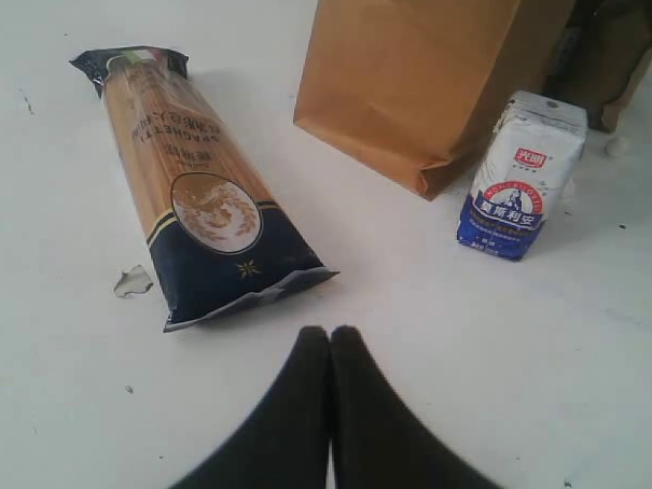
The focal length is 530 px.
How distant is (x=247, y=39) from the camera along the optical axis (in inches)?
22.27

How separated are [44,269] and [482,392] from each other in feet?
0.83

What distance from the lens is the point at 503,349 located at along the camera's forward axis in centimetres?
30.9

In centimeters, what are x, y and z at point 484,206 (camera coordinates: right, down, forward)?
(10.2, -2.5, 34.4)

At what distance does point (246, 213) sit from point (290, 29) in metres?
0.35

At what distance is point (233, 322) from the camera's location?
0.30m

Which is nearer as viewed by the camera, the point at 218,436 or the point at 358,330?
the point at 218,436

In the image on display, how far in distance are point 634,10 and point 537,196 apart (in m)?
0.25

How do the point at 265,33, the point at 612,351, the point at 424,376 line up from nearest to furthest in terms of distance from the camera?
1. the point at 424,376
2. the point at 612,351
3. the point at 265,33

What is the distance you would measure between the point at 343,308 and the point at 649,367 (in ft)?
0.59

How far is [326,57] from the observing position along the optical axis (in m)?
0.39

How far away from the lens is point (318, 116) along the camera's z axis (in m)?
0.43

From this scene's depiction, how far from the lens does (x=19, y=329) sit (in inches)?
10.85

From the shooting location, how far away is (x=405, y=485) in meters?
0.06

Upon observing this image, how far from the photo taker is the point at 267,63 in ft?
1.75

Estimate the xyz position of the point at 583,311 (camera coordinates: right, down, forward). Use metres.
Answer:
(0.162, 0.042, 0.340)

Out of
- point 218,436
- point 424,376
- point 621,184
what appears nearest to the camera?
point 218,436

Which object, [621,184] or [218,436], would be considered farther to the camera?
[621,184]

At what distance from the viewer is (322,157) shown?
1.399 ft

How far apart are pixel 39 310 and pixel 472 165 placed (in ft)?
1.08

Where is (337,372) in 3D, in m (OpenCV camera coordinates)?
(0.002, 0.022, 0.094)

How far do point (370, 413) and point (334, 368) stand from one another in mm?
15
